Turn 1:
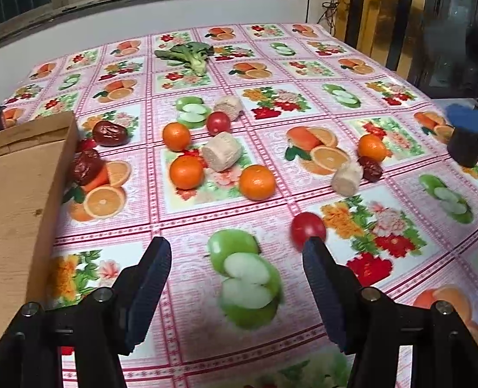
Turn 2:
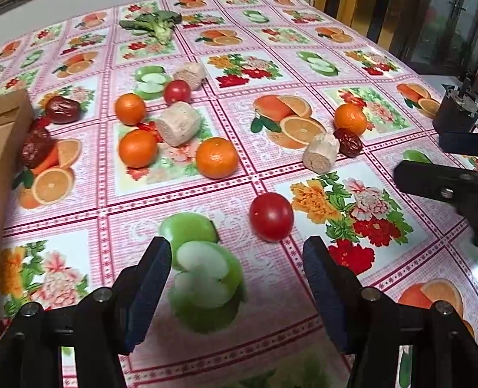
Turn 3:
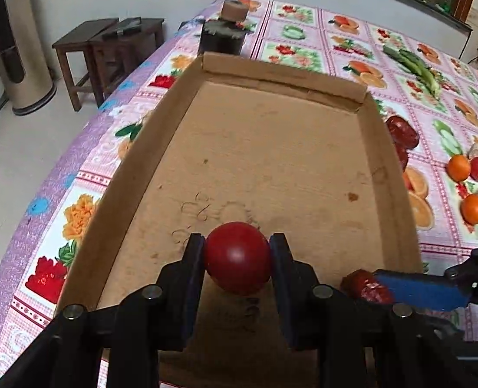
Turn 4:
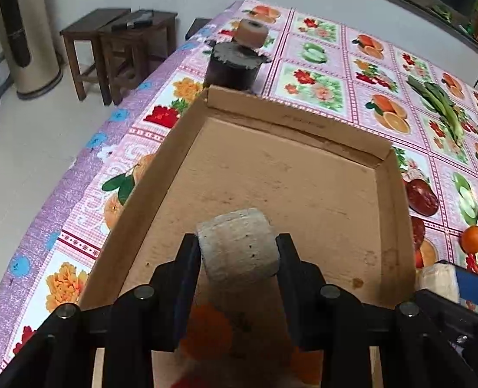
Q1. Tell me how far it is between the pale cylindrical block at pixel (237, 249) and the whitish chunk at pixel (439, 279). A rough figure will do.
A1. 0.12 m

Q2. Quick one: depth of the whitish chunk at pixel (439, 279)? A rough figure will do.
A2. 0.11 m

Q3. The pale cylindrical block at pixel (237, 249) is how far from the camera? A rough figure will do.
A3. 0.10 m

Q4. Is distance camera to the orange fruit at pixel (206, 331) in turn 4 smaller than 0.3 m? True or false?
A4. true

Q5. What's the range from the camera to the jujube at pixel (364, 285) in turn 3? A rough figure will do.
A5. 0.12 m

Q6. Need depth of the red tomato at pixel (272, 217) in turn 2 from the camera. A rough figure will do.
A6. 0.17 m

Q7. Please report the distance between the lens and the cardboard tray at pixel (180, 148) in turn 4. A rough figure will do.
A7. 0.22 m

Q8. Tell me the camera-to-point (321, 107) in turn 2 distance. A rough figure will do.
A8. 0.29 m

